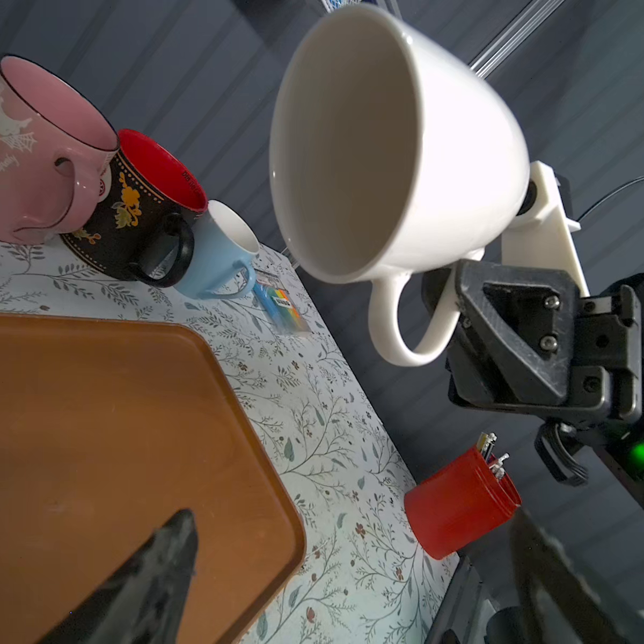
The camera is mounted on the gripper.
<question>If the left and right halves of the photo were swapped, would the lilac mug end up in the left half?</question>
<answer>no</answer>
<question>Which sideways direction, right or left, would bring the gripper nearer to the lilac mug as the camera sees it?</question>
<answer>left</answer>
